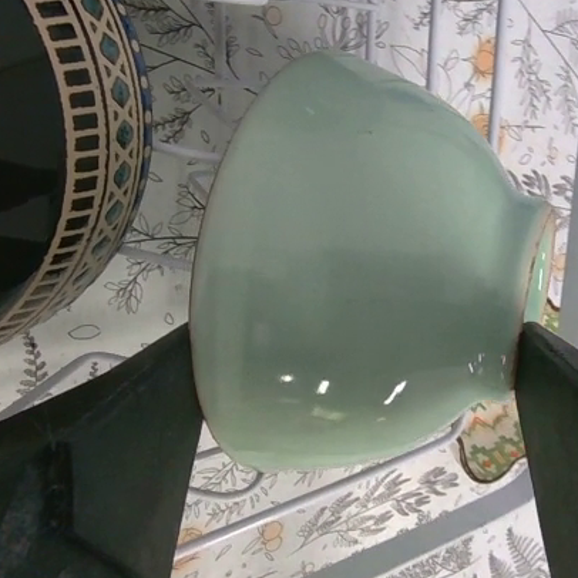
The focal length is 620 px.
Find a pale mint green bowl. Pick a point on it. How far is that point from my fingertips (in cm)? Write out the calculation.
Where the fingertips would meet: at (359, 334), depth ~ 14.9 cm
Pale mint green bowl: at (372, 259), depth ~ 12.4 cm
Ahead = object depth - fingertip depth = 12.4 - 14.9 = -2.5 cm
Right of the fingertips ~ 0.3 cm
Down from the fingertips ~ -1.8 cm
Straight-line distance = sqrt(ahead**2 + right**2 + down**2) = sqrt((-2.5)**2 + 0.3**2 + (-1.8)**2) = 3.1 cm
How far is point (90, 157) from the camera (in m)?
0.111
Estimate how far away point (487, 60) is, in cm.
29.9
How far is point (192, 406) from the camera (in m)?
0.131
